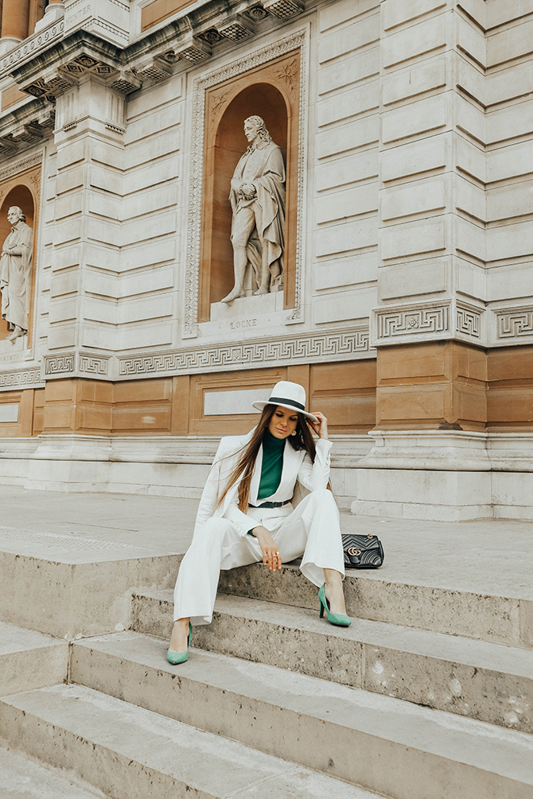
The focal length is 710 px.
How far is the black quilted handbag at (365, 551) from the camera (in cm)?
429.7
